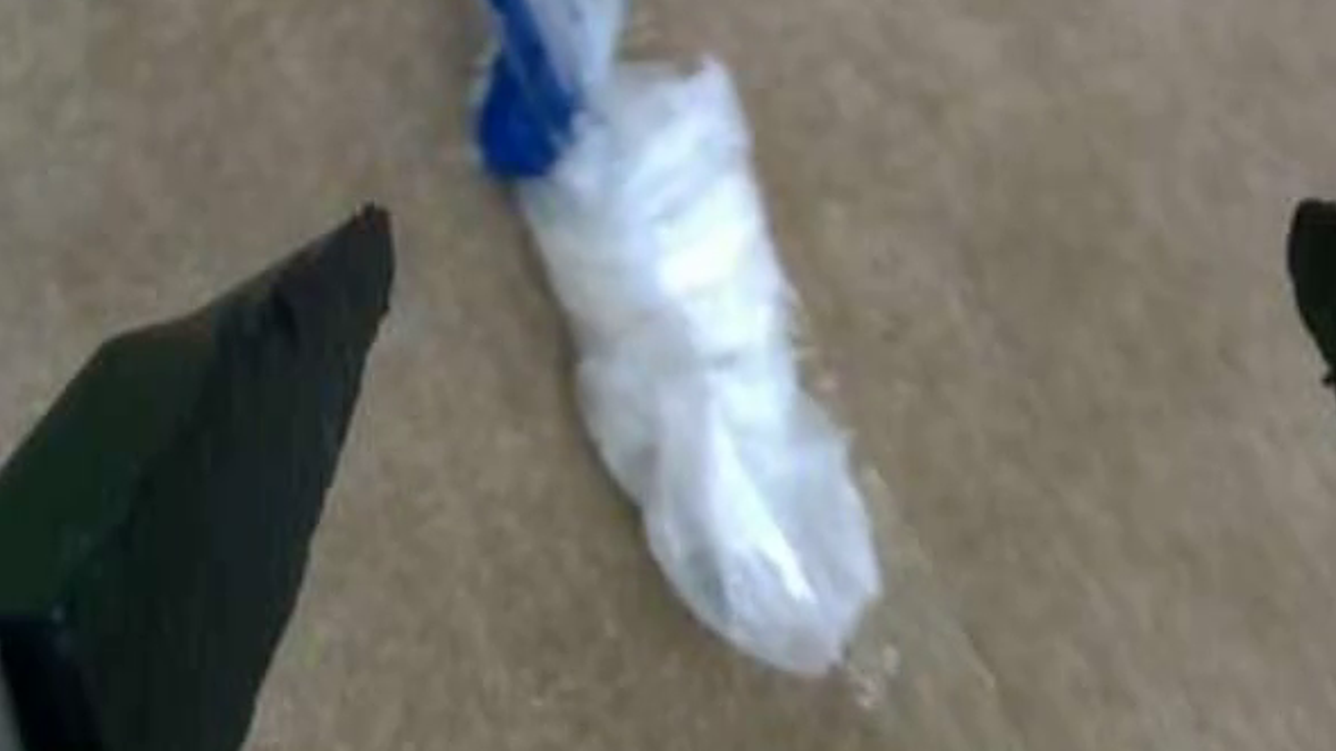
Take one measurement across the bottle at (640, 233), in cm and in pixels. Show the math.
Actual span ≈ 5.7 cm
Opposite edges: (545, 271), (758, 186)
Span in pixels = √((758 − 545)² + (271 − 186)²) = 229 px
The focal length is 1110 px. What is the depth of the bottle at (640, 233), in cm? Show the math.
Depth = focal length × actual span / span in pixels = 1110 × 5.7 / 229 = 27.6 cm
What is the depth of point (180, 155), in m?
0.255
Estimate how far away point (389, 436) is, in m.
0.256
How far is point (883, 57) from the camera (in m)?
0.357
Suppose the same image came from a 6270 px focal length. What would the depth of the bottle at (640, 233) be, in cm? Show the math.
Depth = focal length × actual span / span in pixels = 6270 × 5.7 / 229 = 156.1 cm
